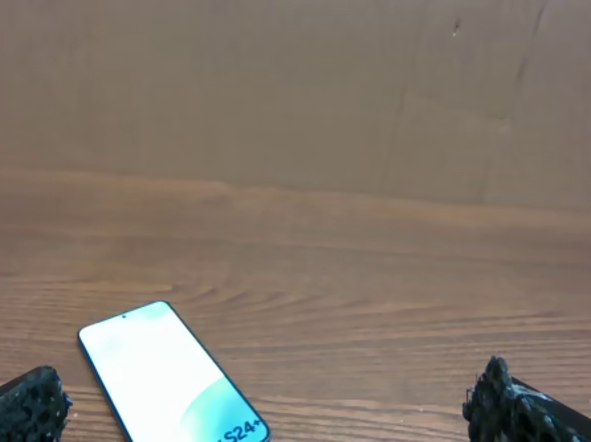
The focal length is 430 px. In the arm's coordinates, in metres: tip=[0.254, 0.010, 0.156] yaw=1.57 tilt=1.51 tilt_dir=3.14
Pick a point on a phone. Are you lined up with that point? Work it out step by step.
Phone: pixel (171, 385)
Going straight down, the gripper lands: below the picture
Error right in the picture ≈ -0.055 m
Error up in the picture ≈ 0.137 m
Picture right, in the arm's axes = (cos(yaw), sin(yaw)) = (cos(1.57), sin(1.57)) = (0.001, 1.000)
Picture up, in the arm's axes = (-sin(yaw), cos(yaw)) = (-1.000, 0.001)
Move = error right × picture right + error up × picture up = -0.055 × (0.001, 1.000) + 0.137 × (-1.000, 0.001) = (-0.137, -0.055) m
Goal = tip + move = (0.254, 0.010) + (-0.137, -0.055) = (0.117, -0.045) m
Distance to move = √((-0.137)² + (-0.055)²) = 0.148 m
Lined up (within 0.02 m)? 0.148 ≥ 0.02, so no
